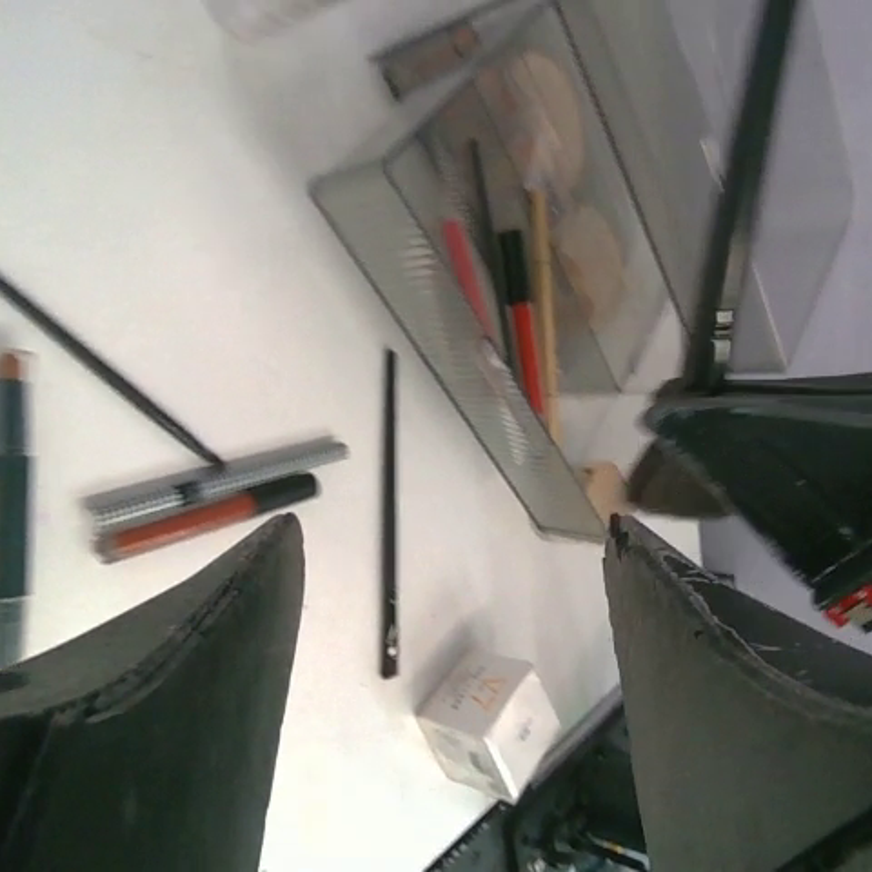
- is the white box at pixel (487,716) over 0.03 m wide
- Yep
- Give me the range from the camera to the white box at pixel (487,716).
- Around 16.7 in.
